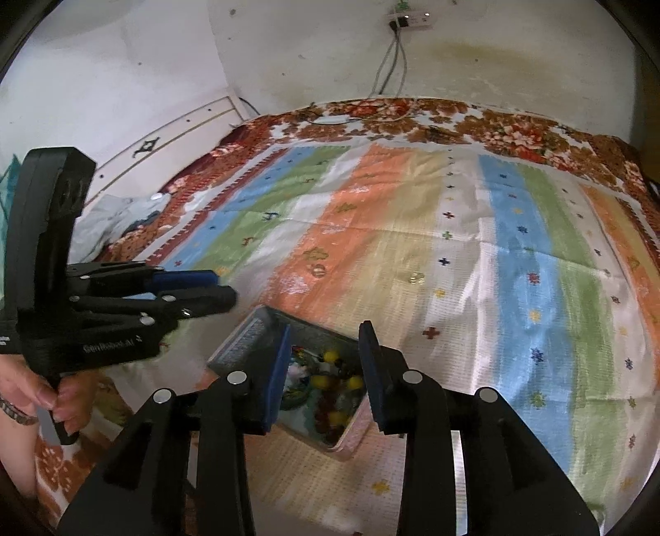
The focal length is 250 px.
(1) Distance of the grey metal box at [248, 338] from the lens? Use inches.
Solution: around 9.6 in
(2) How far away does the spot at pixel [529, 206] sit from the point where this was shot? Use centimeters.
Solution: around 38.2 cm
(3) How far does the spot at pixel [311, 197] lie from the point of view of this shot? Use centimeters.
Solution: around 52.3 cm
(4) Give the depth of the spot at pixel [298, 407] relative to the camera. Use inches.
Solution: around 9.0 in
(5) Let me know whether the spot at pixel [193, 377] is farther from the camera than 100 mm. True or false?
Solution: true
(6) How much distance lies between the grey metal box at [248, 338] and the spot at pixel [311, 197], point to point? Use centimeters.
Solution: around 36.0 cm
